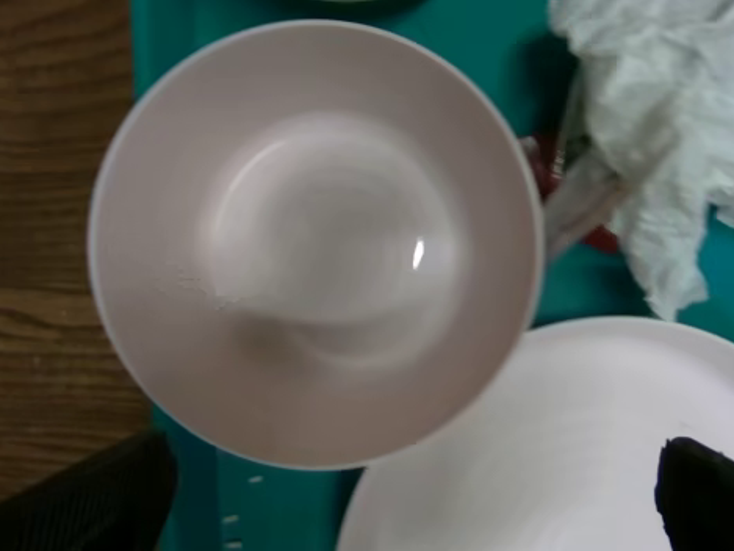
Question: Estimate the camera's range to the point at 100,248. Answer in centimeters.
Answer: 14.4 centimetres

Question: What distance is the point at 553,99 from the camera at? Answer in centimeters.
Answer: 18.1 centimetres

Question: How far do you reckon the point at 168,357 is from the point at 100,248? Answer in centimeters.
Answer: 3.5 centimetres

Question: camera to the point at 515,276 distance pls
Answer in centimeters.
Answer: 14.5 centimetres

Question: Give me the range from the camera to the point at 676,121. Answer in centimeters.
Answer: 12.0 centimetres

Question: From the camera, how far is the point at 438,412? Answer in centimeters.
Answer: 14.1 centimetres

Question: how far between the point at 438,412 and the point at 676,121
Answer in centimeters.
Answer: 9.8 centimetres

